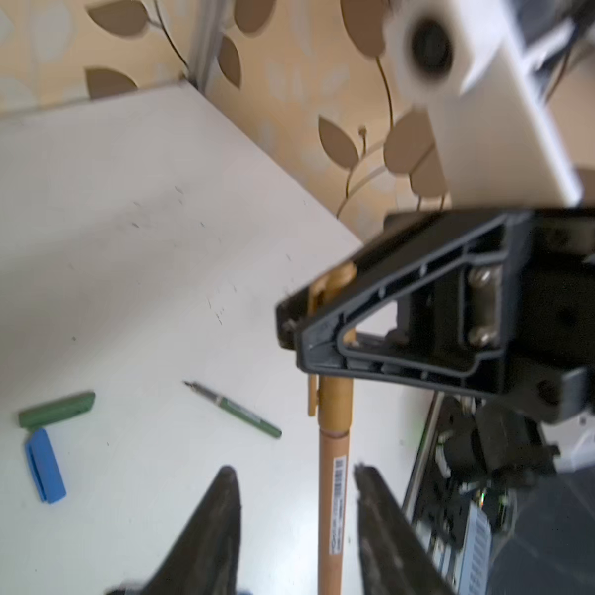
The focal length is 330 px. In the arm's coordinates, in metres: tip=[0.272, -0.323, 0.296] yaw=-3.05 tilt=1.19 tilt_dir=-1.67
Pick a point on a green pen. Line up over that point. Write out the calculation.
Green pen: at (223, 401)
Where the gripper would land: (162, 555)
Offset right in the image ≈ 0.033 m
Offset up in the image ≈ 0.131 m
Image right, in the arm's axes = (cos(yaw), sin(yaw)) = (cos(-3.05), sin(-3.05)) = (-0.996, -0.091)
Image up, in the arm's axes = (-sin(yaw), cos(yaw)) = (0.091, -0.996)
Move = offset right × image right + offset up × image up = 0.033 × (-0.996, -0.091) + 0.131 × (0.091, -0.996) = (-0.021, -0.133) m
New position = tip + move = (0.272, -0.323) + (-0.021, -0.133) = (0.251, -0.456) m
Distance to move = √((-0.021)² + (-0.133)²) = 0.135 m
Lined up to begin with (within 0.02 m)? 0.135 ≥ 0.02, so no
